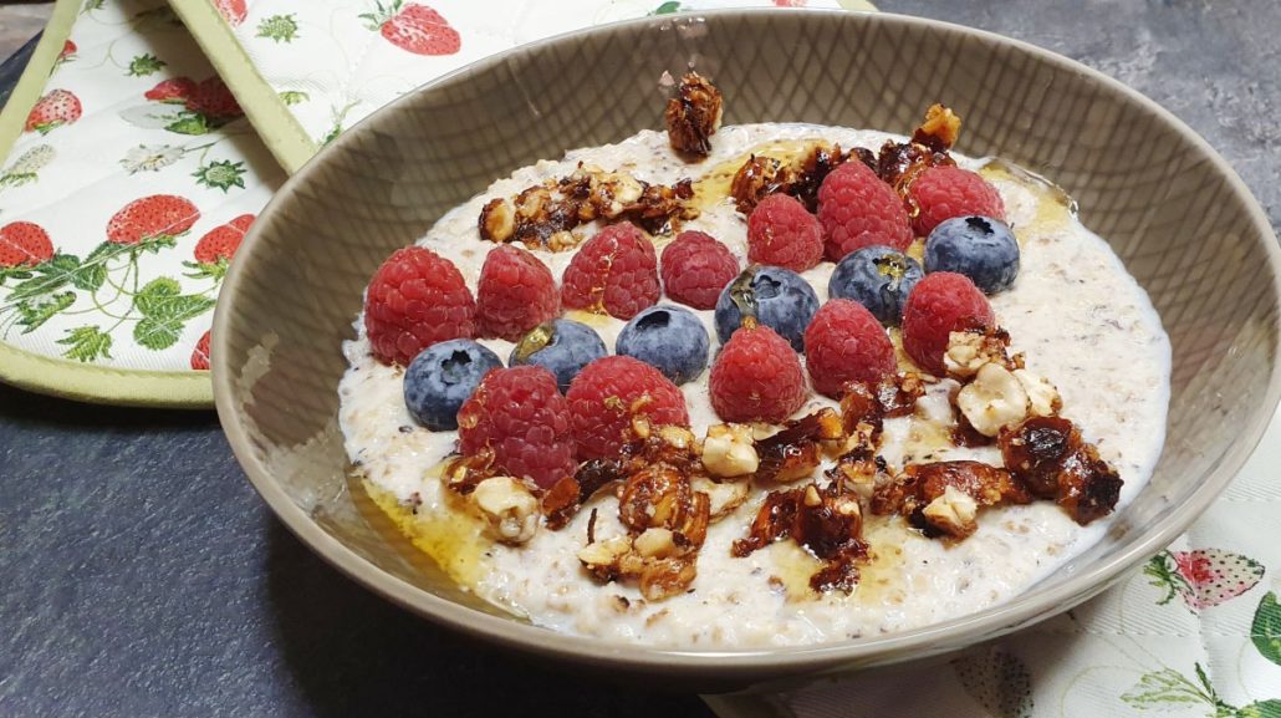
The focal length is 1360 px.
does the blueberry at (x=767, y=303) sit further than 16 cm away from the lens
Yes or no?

Yes

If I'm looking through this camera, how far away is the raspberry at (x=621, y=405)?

21.3 cm

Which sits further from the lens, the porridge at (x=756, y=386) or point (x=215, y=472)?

Point (x=215, y=472)

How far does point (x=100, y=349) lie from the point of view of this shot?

26.7 cm

